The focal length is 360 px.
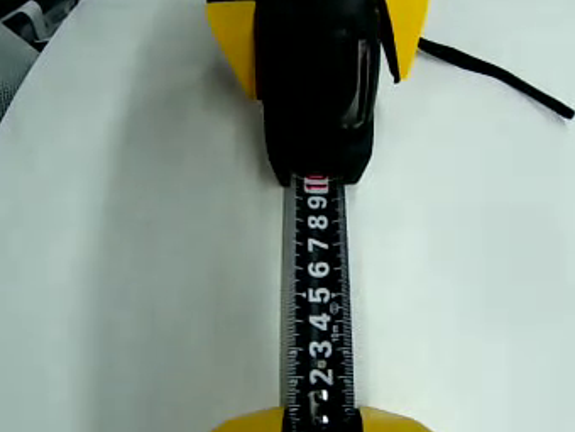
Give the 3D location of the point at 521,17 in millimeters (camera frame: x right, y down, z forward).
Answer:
(195, -179, 226)

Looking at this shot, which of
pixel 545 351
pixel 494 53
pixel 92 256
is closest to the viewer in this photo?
pixel 545 351

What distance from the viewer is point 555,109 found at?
0.169 metres

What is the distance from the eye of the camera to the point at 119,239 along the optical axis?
16.0cm

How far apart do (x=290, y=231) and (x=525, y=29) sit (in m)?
0.261

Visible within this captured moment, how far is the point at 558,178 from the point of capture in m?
0.154

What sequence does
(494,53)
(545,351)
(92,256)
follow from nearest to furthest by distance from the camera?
(545,351), (92,256), (494,53)

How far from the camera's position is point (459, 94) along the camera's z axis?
0.184 meters

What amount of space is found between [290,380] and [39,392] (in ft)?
0.423

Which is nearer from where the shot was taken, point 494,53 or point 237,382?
point 237,382

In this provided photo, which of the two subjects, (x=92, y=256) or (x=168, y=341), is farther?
(x=92, y=256)

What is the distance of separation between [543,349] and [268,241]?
13.2cm

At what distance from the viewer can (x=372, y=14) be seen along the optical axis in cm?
10.9

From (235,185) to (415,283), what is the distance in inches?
3.62

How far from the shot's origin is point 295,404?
0.111 m

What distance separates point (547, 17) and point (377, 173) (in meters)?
0.267

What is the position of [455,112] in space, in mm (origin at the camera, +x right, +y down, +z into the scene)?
(92, -59, 177)

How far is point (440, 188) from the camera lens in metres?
0.157

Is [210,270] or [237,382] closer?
[237,382]

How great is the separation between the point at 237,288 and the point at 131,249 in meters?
0.057

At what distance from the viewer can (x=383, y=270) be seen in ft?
0.467

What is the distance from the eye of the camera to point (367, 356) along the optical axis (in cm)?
12.8

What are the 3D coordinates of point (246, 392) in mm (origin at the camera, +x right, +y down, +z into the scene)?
(-17, 67, 126)
